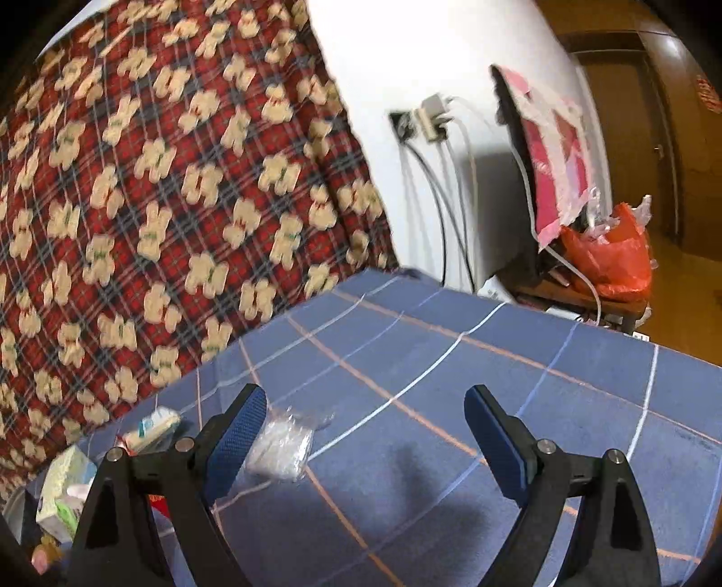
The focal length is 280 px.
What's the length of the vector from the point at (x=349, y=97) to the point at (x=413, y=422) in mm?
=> roughly 584mm
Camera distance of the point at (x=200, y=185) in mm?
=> roughly 339mm
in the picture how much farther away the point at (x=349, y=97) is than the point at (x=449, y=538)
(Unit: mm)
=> roughly 336mm
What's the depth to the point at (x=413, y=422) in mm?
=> roughly 198mm
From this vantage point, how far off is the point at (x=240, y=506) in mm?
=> roughly 160mm
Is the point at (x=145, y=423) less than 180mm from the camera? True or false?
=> false
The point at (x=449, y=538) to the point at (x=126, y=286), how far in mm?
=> roughly 488mm
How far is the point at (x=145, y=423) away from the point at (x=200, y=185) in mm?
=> roughly 340mm
